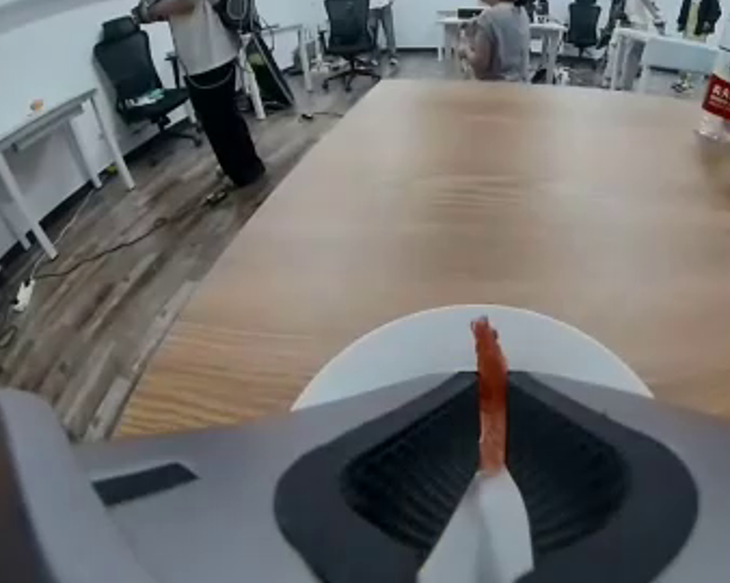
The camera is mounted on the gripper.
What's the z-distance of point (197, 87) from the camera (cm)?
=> Approximately 158.0 centimeters.
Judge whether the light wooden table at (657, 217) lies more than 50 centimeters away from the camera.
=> nope
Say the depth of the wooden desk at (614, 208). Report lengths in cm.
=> Its depth is about 21.6 centimeters.
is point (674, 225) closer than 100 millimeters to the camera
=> nope
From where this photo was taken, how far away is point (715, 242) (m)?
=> The camera is 0.160 meters from point (715, 242).
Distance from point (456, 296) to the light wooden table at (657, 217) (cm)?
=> It's about 19.4 centimeters.
